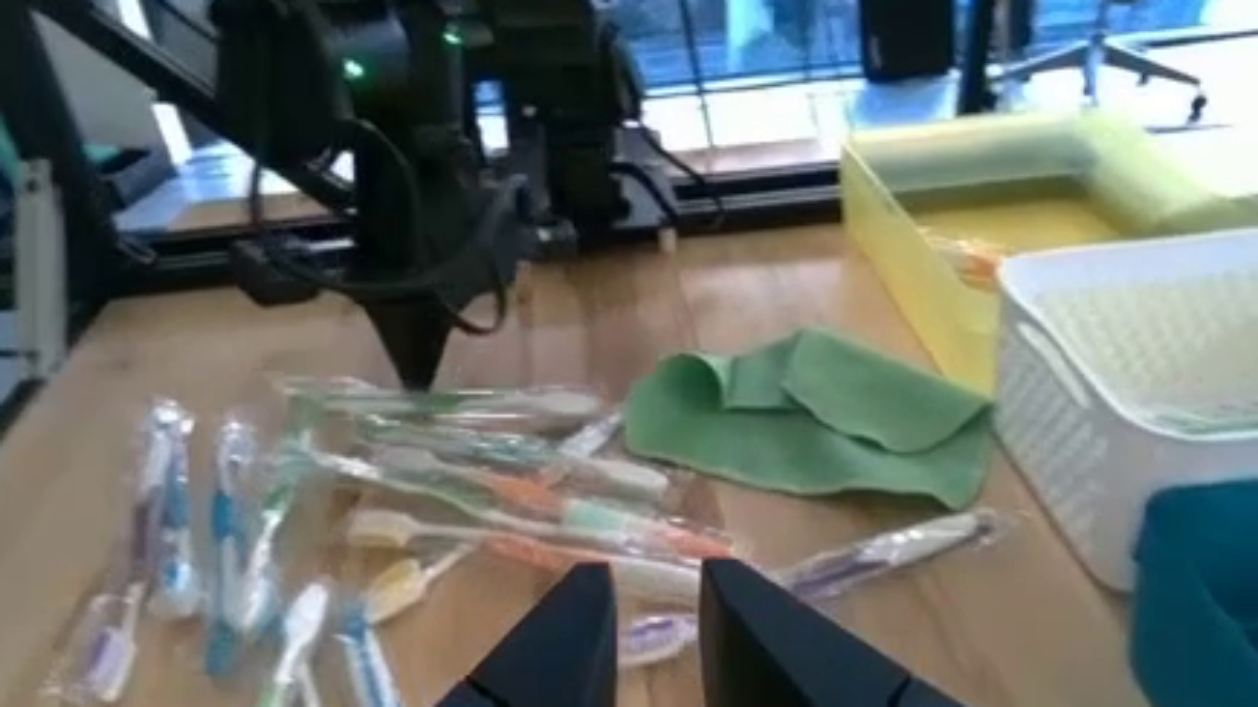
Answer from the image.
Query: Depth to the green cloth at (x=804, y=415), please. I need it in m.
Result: 0.482 m
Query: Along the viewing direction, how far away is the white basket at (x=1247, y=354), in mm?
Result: 456 mm
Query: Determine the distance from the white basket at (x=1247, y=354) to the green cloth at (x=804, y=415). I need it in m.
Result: 0.216 m
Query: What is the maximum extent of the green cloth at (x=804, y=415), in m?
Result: 0.178 m
